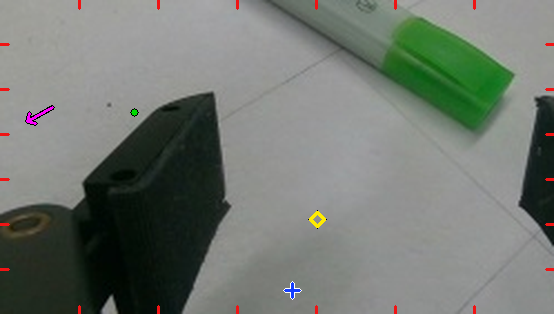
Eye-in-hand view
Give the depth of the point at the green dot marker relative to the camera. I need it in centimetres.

16.4

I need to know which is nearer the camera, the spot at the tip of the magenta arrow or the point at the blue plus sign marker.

point at the blue plus sign marker

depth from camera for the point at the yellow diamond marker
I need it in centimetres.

14.2

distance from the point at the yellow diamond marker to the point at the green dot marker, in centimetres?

6.9

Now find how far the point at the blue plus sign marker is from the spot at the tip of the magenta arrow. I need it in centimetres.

9.9

